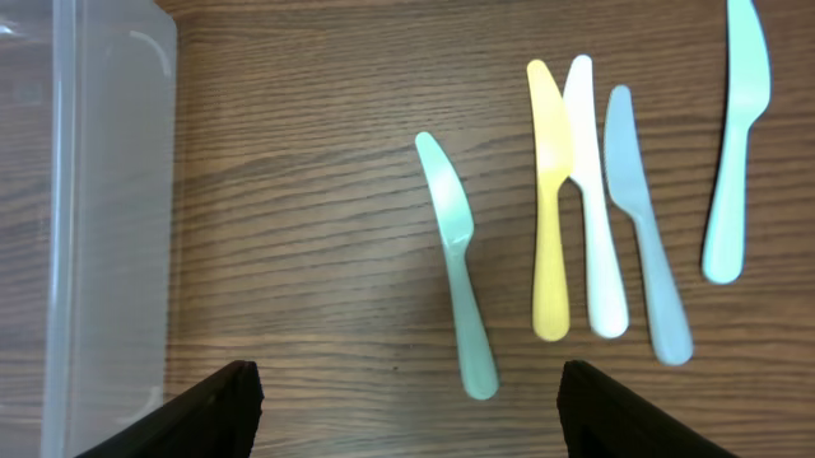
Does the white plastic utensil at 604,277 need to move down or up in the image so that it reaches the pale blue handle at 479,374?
down
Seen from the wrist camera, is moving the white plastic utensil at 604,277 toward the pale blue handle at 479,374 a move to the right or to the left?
left
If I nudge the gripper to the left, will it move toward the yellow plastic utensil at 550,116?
No.
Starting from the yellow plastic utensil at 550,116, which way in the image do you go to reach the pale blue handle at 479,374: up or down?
down
